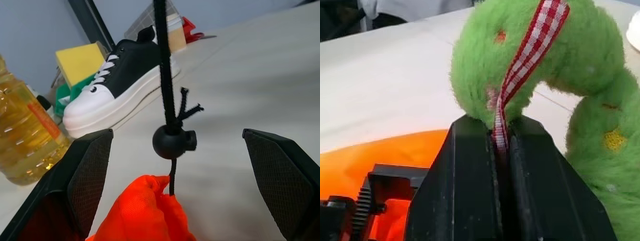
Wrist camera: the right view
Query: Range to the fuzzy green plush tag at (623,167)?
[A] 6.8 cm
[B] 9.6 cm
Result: [B]
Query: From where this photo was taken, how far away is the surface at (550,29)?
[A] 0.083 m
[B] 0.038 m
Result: [A]
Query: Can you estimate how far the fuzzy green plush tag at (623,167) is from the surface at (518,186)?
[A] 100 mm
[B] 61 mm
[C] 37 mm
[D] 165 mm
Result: [C]
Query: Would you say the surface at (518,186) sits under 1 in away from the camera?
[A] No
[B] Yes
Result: [A]
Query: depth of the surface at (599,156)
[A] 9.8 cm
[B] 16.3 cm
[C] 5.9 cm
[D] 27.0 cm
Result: [A]
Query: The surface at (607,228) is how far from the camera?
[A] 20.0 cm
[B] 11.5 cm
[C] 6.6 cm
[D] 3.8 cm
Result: [C]
